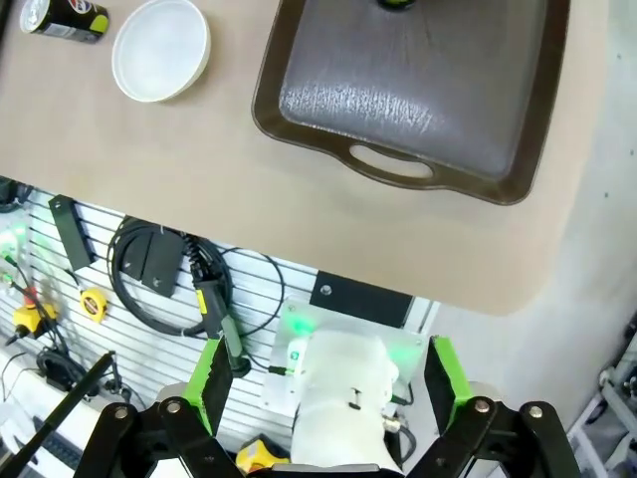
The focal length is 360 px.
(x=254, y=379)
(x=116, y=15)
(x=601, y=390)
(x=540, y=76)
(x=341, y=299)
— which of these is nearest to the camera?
(x=540, y=76)

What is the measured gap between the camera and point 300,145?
13.26 inches

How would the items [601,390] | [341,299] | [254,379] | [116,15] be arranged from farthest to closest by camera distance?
[601,390]
[254,379]
[341,299]
[116,15]

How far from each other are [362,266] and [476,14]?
301 millimetres

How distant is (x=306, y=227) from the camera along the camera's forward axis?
38.5cm

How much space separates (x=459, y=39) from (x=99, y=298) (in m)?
0.720

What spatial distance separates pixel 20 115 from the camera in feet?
1.251

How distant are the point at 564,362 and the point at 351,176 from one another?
65.41 inches

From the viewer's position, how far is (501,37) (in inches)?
11.66

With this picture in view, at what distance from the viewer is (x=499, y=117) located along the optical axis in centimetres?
32.3

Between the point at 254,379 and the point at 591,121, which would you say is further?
the point at 254,379

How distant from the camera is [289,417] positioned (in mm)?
647

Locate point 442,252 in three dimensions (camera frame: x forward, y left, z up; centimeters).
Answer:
(37.6, -13.3, -0.6)

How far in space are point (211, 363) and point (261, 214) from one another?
278 millimetres

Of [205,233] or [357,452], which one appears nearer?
[357,452]

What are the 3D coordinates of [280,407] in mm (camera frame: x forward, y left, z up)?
(623, 73, -298)

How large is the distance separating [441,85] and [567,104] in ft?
0.505

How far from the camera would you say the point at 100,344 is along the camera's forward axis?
0.660 meters

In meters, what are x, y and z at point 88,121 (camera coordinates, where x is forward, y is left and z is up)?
(0.375, 0.295, 0.160)

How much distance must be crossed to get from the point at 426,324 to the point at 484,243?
23.2cm

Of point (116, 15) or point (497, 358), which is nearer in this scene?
point (116, 15)

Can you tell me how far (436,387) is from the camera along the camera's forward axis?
0.400 ft

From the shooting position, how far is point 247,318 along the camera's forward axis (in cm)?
59.9
